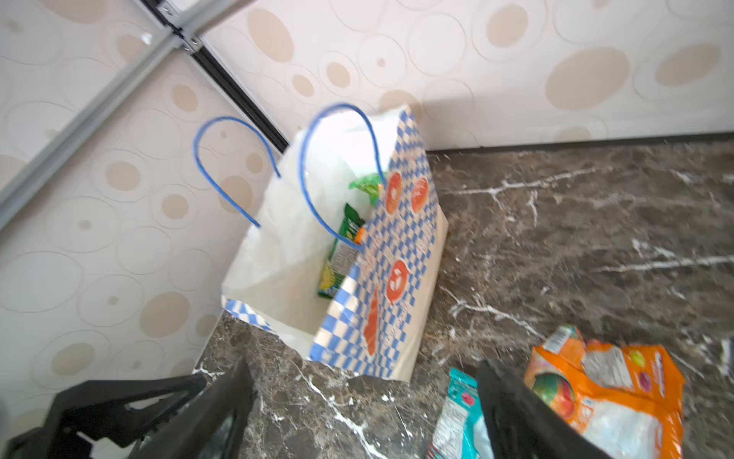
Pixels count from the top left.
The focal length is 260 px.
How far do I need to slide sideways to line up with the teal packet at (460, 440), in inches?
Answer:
right: 4.5
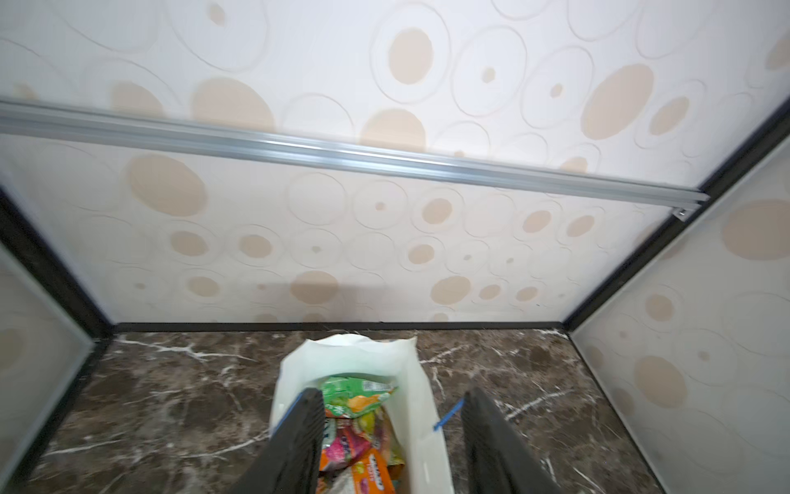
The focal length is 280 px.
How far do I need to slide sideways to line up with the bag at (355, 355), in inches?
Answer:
left: 2.1
